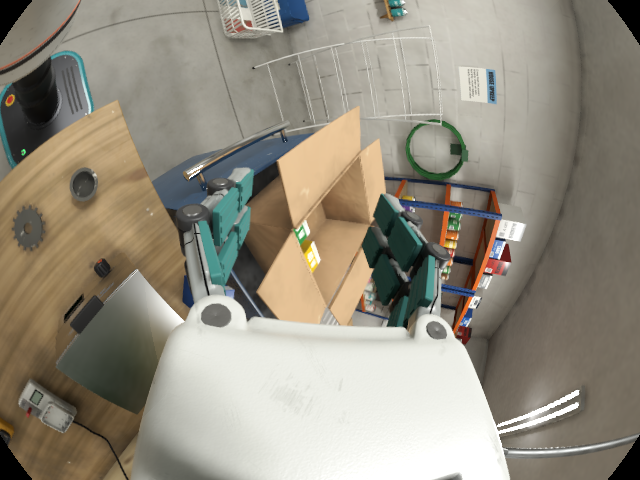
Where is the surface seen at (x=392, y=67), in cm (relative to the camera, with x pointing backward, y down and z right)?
(-138.5, -139.3, 58.6)

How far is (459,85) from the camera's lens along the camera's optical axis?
3.973 feet

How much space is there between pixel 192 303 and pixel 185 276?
63 millimetres

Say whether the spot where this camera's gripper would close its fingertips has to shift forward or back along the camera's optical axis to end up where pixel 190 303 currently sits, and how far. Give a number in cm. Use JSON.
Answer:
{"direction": "forward", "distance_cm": 26.0}

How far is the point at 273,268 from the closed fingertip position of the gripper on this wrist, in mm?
179

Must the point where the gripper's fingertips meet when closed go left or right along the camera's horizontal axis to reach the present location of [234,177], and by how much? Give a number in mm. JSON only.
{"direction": "left", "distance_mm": 45}

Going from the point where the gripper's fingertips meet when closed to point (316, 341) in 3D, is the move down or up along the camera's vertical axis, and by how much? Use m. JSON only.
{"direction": "down", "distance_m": 0.037}

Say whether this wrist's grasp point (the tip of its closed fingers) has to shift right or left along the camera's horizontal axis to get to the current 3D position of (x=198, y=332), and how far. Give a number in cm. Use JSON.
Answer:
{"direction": "left", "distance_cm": 2.2}

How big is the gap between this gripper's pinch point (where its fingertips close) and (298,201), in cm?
19.3

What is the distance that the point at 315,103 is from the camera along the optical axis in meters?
1.934

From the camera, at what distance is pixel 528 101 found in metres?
0.945

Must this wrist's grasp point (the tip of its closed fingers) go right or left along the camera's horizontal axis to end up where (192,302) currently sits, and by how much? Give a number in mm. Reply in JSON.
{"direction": "left", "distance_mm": 259}

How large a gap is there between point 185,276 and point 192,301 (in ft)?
0.195

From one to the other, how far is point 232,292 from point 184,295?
122mm

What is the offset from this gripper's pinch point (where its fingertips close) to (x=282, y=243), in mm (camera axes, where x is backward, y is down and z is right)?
(-245, 19, -61)

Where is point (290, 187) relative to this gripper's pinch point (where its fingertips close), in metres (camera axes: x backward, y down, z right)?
(-0.156, -0.059, -0.036)

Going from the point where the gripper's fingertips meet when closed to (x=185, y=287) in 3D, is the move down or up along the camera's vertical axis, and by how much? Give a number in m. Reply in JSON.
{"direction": "down", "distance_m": 0.116}

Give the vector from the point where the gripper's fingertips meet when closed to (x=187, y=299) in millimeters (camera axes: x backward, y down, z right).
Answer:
(-268, 141, -280)

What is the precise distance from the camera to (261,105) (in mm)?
1530

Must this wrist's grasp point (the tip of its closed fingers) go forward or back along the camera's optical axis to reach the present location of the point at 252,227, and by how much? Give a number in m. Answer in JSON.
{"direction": "forward", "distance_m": 0.260}
